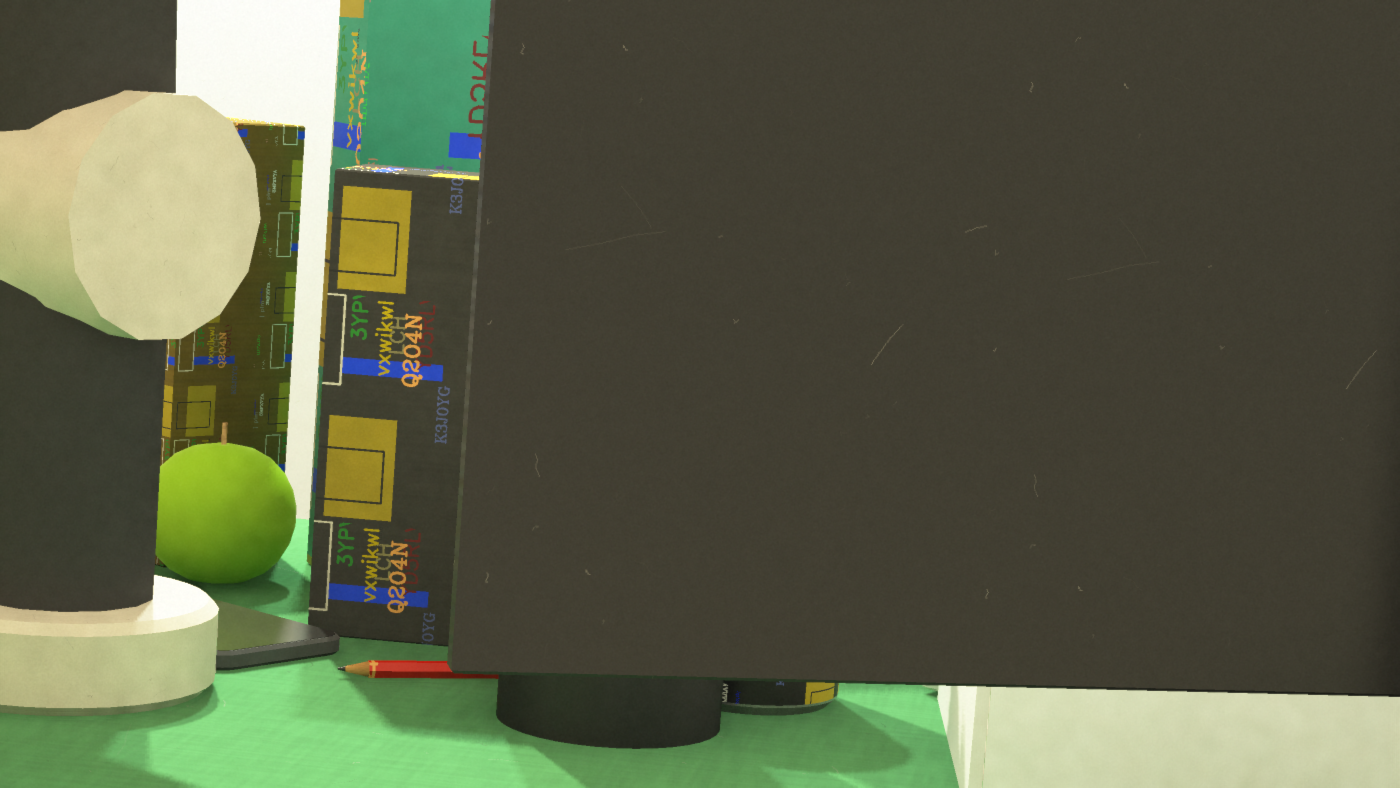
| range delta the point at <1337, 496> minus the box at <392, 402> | -17 inches |
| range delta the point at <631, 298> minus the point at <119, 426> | -13 inches |
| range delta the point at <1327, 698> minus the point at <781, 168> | 10 inches |
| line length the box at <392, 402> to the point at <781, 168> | 20 inches |
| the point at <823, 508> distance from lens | 30 inches |
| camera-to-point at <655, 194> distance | 29 inches |
